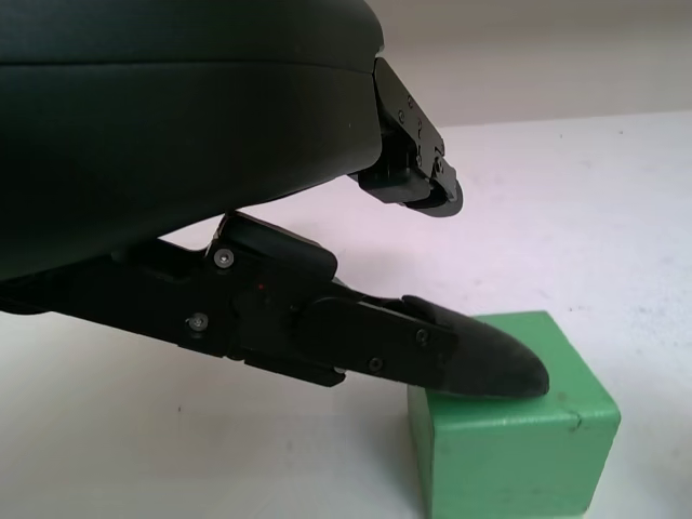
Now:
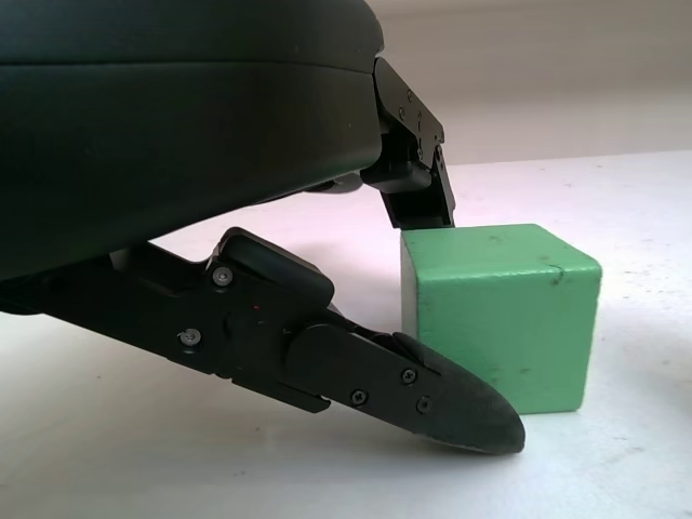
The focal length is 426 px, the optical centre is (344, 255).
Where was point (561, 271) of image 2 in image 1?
[580, 419]
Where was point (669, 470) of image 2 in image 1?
out of view
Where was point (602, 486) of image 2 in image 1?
out of view
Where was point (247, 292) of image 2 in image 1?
on the gripper
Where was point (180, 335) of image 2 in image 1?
on the gripper
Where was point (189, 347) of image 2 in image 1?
on the gripper
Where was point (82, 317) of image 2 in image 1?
on the gripper
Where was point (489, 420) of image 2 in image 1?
on the gripper
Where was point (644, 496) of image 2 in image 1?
out of view
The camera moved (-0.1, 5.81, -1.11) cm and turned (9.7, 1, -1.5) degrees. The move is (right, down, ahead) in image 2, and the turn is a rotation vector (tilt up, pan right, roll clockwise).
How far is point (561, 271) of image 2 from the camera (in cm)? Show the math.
In image 1: (580, 419)
Lens distortion: small
With the camera's turn undone = (580, 419) rotated by (-9.7, -1, 1.5) degrees = (585, 513)
Parallax in y = 513 - 271 = 242 px
Pixels from centre = 513 - 255 = 258 px
Depth = (focal length * move down - pixels from centre * move ahead) / parallax = (426 * 5.81 - 258 * (-1.11)) / 242 = (2475.06 - (-286.38)) / 242 = 2761.44 / 242 = 11.4 cm
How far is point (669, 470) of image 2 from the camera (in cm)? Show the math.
In image 1: out of view, so can't triangulate
Estimated depth ≈ 10.7 cm
